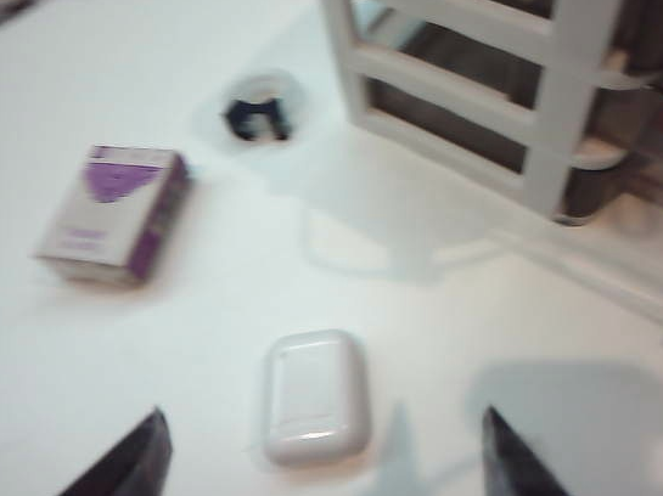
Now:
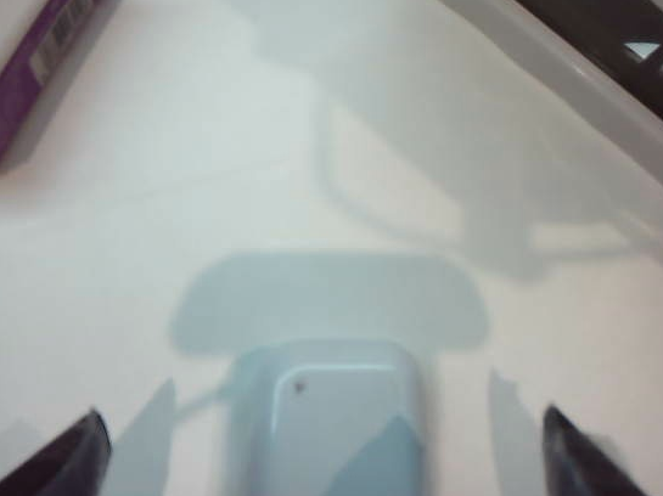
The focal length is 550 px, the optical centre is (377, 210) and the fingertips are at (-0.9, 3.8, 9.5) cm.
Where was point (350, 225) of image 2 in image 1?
[325, 274]
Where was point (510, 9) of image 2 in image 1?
[405, 127]
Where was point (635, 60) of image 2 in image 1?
[474, 137]
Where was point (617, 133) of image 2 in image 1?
[486, 180]
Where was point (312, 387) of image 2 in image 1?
[289, 356]
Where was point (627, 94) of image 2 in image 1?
[481, 158]
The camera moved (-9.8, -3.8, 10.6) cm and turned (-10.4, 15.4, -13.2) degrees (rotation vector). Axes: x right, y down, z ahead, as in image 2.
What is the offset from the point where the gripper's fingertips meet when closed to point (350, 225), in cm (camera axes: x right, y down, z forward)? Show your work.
Match in image 1: (325, 274)
Lens distortion: small
With the camera's turn undone = (325, 274) rotated by (10.4, -15.4, 13.2) degrees = (167, 143)
Shift in x = 167 − 350 = -183 px
Pixels from centre = 167 − 377 = -210 px
Depth = (focal length × move right − pixels from centre × move ahead) ÷ shift = (550 × (-9.8) − (-210) × 10.6) ÷ (-183) = (-5390 − (-2226)) ÷ (-183) = -3164 ÷ (-183) = 17.3 cm
Right of the camera = (x − centre x) × depth ÷ focal length = (350 − 377) × 17.3 ÷ 550 = -0.8 cm
Down from the camera = (y − centre y) × depth ÷ focal length = (225 − 210) × 17.3 ÷ 550 = 0.5 cm
From the fingertips = (right, down, depth) − fingertips = (-0.8, 0.5, 17.3) − (-0.9, 3.8, 9.5) = (0.1, -3.3, 7.8) cm
Would closing now pinch that exact spot? no
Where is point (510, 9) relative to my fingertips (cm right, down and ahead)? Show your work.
Match in image 1: (405, 127)
Lens distortion: small
With the camera's turn undone = (405, 127) rotated by (10.4, -15.4, 13.2) degrees = (286, 10)
Shift in x = 286 − 510 = -224 px
Pixels from centre = 286 − 377 = -91 px
Depth = (focal length × move right − pixels from centre × move ahead) ÷ shift = (550 × (-9.8) − (-91) × 10.6) ÷ (-224) = (-5390 − (-964.6)) ÷ (-224) = -4425.4 ÷ (-224) = 19.8 cm
Right of the camera = (x − centre x) × depth ÷ focal length = (510 − 377) × 19.8 ÷ 550 = 4.8 cm
Down from the camera = (y − centre y) × depth ÷ focal length = (9 − 210) × 19.8 ÷ 550 = -7.2 cm
From the fingertips = (right, down, depth) − fingertips = (4.8, -7.2, 19.8) − (-0.9, 3.8, 9.5) = (5.7, -11.0, 10.3) cm
Would closing now pinch that exact spot? no
